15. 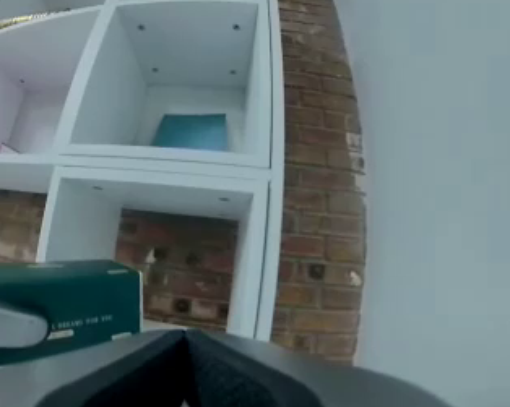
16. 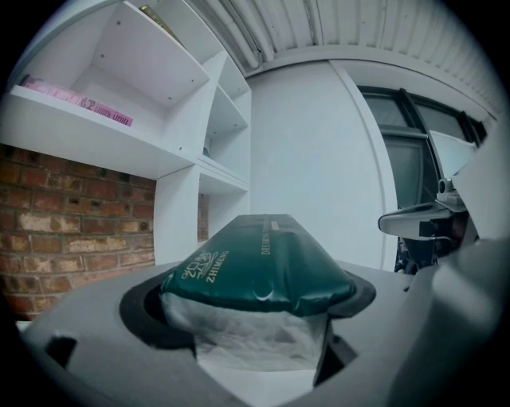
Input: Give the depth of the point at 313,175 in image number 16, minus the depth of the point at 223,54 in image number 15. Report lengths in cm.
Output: 25.6
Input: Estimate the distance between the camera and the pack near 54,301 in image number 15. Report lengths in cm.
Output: 13.7
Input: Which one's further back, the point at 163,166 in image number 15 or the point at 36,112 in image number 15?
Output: point at 36,112 in image number 15
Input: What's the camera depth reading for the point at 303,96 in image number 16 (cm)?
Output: 80.1
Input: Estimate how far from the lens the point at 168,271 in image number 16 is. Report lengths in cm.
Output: 6.7
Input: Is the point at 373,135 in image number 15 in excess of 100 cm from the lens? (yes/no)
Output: no
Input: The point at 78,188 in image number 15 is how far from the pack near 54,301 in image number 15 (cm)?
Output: 21.9
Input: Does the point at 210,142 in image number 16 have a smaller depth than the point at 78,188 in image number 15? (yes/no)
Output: no
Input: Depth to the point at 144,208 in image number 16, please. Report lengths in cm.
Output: 37.1
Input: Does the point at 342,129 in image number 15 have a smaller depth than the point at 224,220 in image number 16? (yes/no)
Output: no
